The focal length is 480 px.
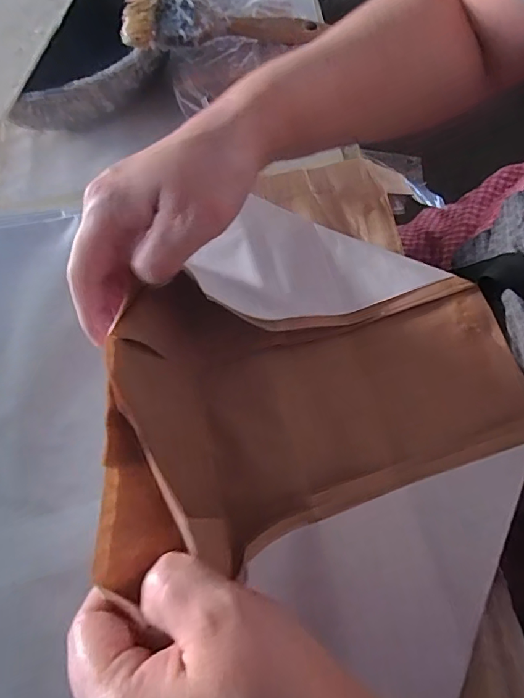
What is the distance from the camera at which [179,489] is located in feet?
0.907

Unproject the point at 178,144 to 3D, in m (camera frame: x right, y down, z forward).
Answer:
(-0.039, -0.098, 0.212)

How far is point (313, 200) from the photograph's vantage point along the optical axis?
38.4cm

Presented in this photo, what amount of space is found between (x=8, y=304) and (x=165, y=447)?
0.143 m

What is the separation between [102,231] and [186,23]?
247mm

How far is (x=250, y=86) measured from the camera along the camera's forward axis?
227 mm

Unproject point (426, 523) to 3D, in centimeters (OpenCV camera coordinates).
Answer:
(8.8, 8.4, 27.3)

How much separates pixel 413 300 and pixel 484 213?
6.15 inches

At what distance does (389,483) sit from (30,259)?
27.1 centimetres

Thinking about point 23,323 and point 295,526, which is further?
point 23,323

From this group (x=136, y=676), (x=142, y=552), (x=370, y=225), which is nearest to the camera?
(x=136, y=676)

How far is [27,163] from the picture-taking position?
43.4cm

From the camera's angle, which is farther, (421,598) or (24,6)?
(24,6)

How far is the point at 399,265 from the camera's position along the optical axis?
1.019 ft

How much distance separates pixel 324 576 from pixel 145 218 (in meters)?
0.193

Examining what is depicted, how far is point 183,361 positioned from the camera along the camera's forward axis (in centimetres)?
29.1

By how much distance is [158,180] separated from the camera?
211 mm

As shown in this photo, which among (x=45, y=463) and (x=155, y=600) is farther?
(x=45, y=463)

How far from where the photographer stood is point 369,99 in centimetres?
25.8

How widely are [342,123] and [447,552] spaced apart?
0.786 feet

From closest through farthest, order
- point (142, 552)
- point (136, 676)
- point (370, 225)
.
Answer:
point (136, 676) < point (142, 552) < point (370, 225)

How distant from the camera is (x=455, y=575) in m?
0.267

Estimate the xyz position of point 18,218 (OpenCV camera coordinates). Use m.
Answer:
(-0.176, -0.102, 0.355)
